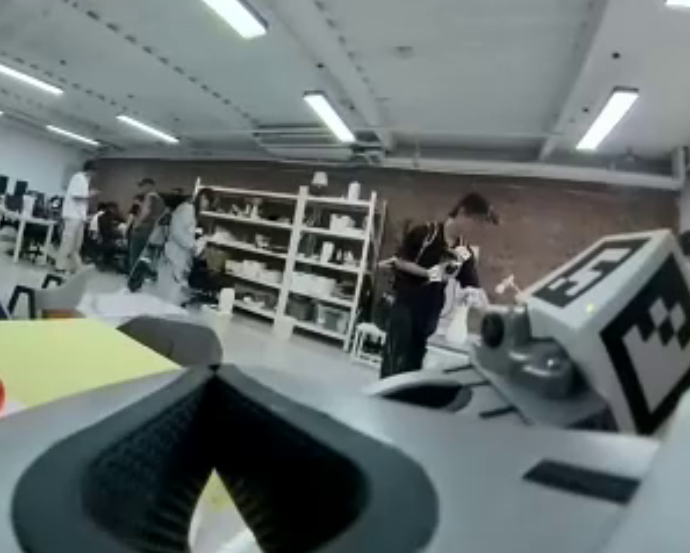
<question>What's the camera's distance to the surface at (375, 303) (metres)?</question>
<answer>The surface at (375, 303) sits about 4.792 m away.</answer>
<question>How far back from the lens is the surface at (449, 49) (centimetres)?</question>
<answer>It's roughly 261.8 cm from the lens.</answer>
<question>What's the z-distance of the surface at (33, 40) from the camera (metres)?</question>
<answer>The surface at (33, 40) sits about 2.218 m away.</answer>
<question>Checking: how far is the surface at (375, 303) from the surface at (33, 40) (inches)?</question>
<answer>~210.2 in</answer>
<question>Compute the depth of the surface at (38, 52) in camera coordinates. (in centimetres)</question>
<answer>It's about 245.3 cm away.</answer>
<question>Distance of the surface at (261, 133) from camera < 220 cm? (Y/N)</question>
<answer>N.</answer>
